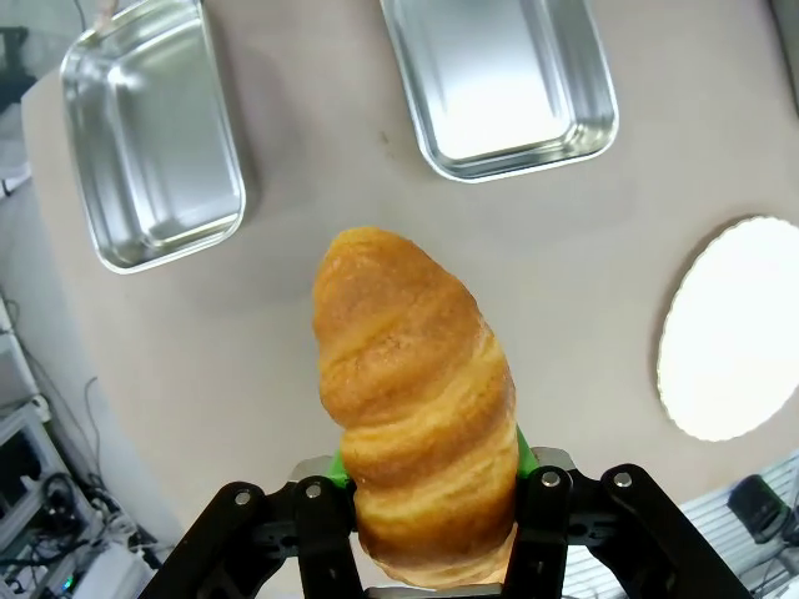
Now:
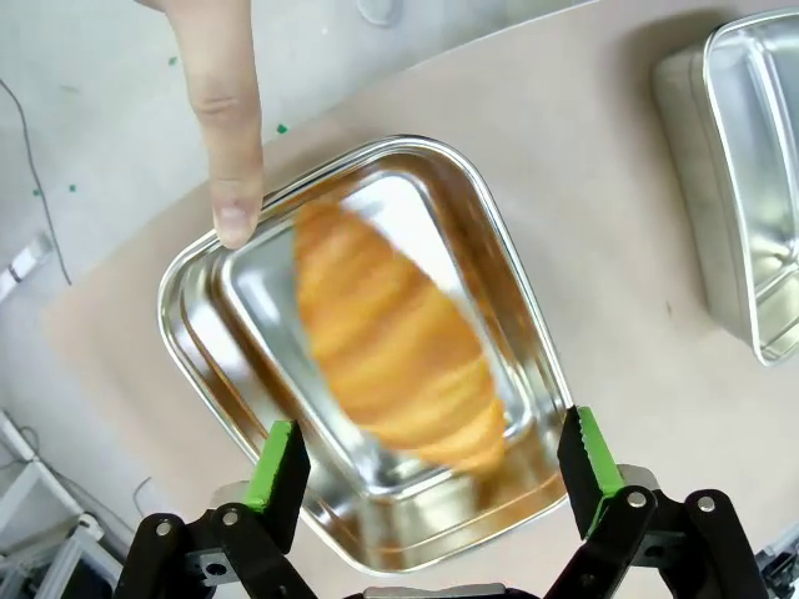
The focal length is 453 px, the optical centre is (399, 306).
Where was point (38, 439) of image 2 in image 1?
[18, 314]
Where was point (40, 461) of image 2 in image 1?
[14, 334]
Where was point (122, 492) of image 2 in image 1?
[76, 385]
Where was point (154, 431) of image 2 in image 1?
[51, 172]
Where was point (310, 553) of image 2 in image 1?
[108, 294]
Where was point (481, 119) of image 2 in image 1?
out of view
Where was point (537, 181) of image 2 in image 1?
[281, 32]
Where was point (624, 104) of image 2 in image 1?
out of view
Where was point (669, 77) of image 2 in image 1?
out of view
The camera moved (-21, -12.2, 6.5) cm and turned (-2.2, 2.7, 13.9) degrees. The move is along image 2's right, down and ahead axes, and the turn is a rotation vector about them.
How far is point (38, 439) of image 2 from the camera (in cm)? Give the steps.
Match in image 1: (18, 314)
Lens distortion: too large to triangulate
Depth by eye ~ 115.8 cm
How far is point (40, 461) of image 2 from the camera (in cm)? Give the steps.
Match in image 1: (14, 334)
Lens distortion: too large to triangulate
Depth by eye ~ 117.8 cm
